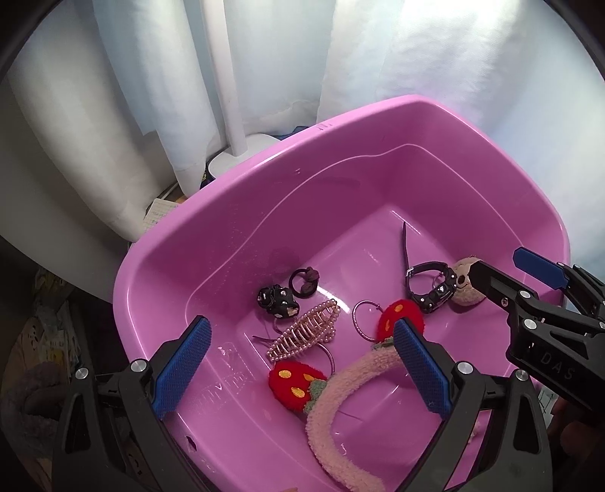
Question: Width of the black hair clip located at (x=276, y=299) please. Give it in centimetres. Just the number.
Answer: 3.6

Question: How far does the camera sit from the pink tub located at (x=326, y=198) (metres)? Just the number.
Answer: 0.221

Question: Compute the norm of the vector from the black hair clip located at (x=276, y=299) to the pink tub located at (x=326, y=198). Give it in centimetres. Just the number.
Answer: 12.1

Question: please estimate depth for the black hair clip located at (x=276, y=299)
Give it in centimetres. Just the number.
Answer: 25.3

